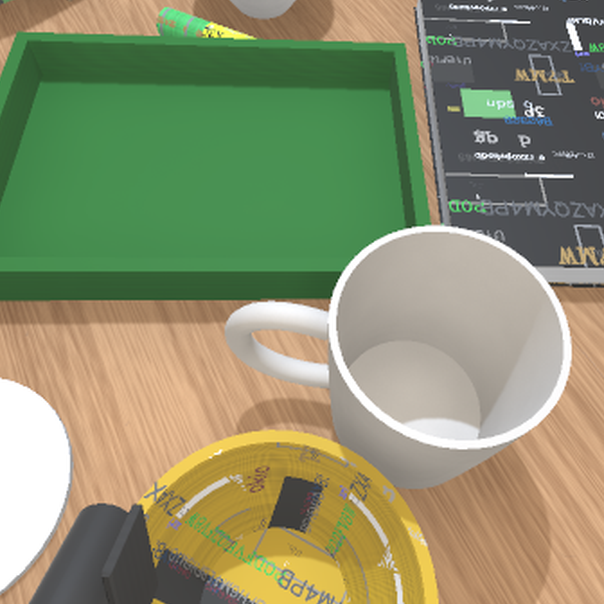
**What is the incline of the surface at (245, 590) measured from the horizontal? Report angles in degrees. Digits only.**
0

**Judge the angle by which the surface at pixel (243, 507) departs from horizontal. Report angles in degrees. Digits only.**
67

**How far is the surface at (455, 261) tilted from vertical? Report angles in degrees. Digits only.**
3

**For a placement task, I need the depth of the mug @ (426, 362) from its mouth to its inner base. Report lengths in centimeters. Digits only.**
8

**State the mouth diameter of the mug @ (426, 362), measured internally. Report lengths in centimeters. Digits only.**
7

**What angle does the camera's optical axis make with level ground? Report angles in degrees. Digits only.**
62

